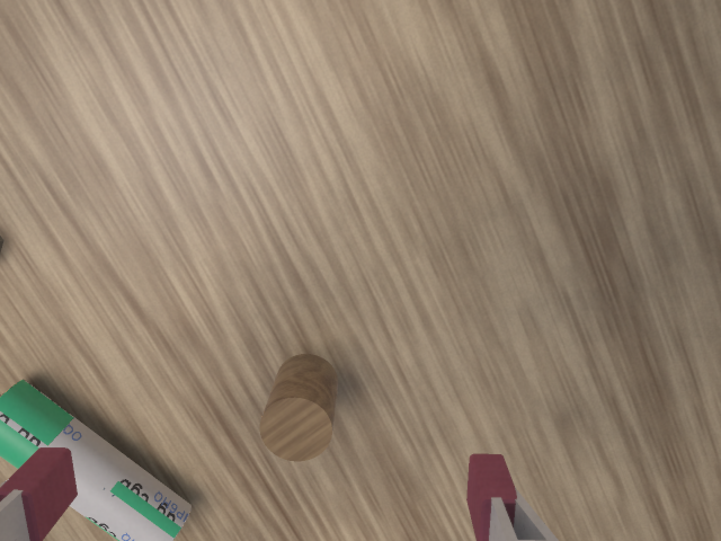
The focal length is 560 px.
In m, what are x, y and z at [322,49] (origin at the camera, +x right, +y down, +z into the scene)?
(-0.010, -0.061, 0.156)

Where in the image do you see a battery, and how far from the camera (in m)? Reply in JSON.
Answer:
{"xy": [96, 466], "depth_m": 0.177}

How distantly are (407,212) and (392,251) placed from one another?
0.51 inches

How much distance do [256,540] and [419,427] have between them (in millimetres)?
74

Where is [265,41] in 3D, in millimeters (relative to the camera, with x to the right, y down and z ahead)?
(-26, -63, 155)

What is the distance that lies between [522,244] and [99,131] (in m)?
0.129

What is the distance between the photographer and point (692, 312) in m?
0.175

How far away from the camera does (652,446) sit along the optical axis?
189 mm

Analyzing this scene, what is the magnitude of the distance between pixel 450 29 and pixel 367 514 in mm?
160

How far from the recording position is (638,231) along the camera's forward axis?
0.168 m

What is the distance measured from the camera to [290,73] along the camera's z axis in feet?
0.517

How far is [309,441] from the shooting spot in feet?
0.522

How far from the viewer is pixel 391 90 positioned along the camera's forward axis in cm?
15.8

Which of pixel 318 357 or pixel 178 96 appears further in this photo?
pixel 318 357

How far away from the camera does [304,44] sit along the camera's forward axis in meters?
0.155

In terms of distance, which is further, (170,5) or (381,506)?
(381,506)

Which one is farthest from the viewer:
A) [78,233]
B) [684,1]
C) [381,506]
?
[381,506]

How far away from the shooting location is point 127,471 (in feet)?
0.600

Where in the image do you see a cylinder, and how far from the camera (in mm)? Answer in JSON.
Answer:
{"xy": [301, 408], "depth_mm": 156}
